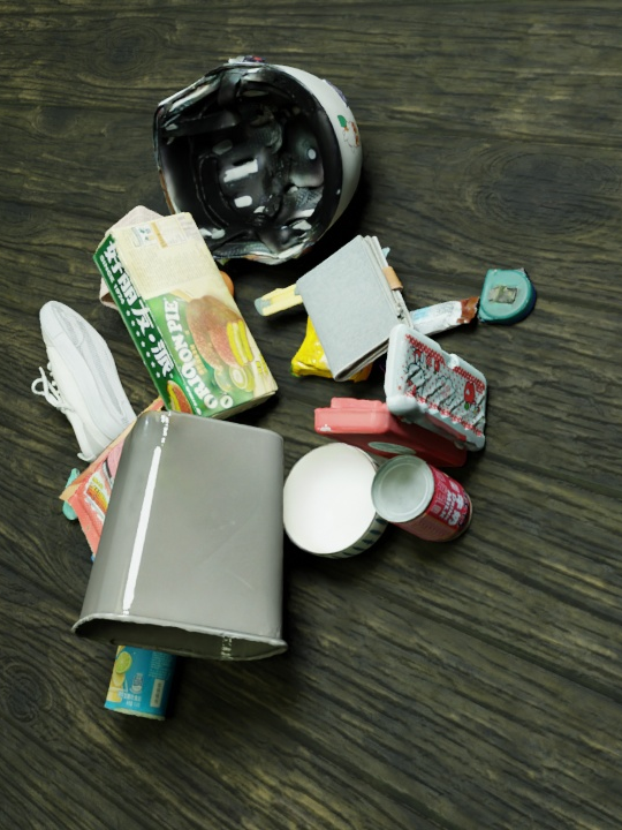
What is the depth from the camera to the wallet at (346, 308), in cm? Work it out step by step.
Opposite edges: (331, 254), (382, 355)
Actual size parallel to the image plane ≈ 11.9 cm
Apparent size = √((382 - 331)² + (355 - 254)²) = 113 px
Focal length ≈ 1060 px
Depth = focal length × actual size / apparent size = 1060 × 11.9 / 113 = 111.6 cm
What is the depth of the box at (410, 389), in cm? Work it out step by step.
Opposite edges: (315, 412), (486, 412)
Actual size parallel to the image plane ≈ 16.1 cm
Apparent size = 486 - 315 = 171 px
Depth = focal length × actual size / apparent size = 1060 × 16.1 / 171 = 99.8 cm
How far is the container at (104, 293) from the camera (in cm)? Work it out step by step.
Opposite edges: (145, 206), (99, 300)
Actual size parallel to the image plane ≈ 13.5 cm
Apparent size = √((145 - 99)² + (300 - 206)²) = 105 px
Depth = focal length × actual size / apparent size = 1060 × 13.5 / 105 = 136.3 cm
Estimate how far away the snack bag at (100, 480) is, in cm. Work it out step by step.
Opposite edges: (160, 399), (89, 548)
Actual size parallel to the image plane ≈ 19.7 cm
Apparent size = √((160 - 89)² + (548 - 399)²) = 165 px
Depth = focal length × actual size / apparent size = 1060 × 19.7 / 165 = 126.6 cm
